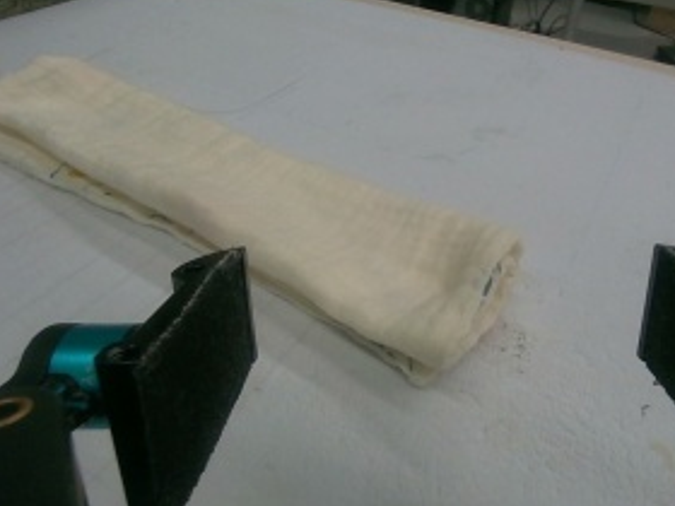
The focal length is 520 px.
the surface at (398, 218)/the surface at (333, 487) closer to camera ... surface at (333, 487)
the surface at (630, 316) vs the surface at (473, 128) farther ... surface at (473, 128)
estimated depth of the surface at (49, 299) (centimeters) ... 21.3
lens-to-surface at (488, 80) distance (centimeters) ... 34.9
